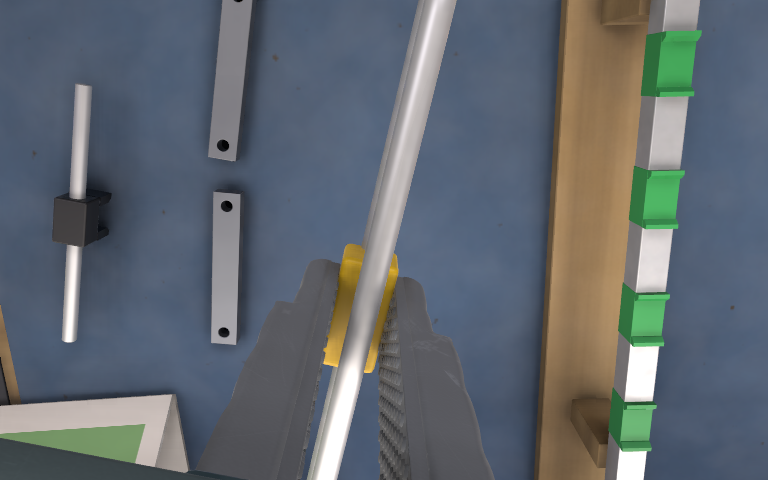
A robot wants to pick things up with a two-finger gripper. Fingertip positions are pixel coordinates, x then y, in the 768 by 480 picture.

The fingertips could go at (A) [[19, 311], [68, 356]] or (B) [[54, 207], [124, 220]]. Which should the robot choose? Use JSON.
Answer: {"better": "B", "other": "misses"}

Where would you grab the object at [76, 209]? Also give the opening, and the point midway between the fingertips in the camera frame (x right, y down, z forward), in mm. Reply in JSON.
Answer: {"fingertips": [[35, 207], [140, 242]], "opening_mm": 63, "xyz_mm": [-174, -9, 337]}

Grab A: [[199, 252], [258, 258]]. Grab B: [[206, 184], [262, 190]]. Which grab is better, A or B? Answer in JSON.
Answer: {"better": "A", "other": "off_balance"}

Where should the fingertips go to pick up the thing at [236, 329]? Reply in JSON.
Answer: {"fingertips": [[197, 264], [261, 269]]}

